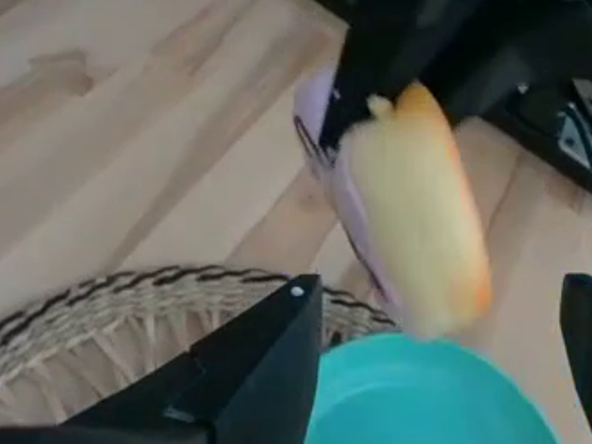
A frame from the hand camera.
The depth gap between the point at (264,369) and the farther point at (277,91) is 15.2 inches.
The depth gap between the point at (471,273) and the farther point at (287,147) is 11.5 inches.
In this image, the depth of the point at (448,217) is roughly 5.6 inches.
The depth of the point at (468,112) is 6.3 inches.
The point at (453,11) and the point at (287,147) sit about 11.6 inches from each other.
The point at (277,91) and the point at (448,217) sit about 13.2 inches from each other.
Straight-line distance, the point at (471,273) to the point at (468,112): 1.8 inches.
